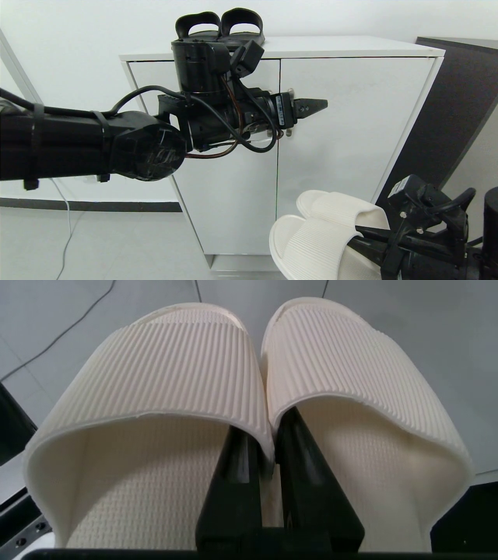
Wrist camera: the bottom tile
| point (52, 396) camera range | 31.1 in |
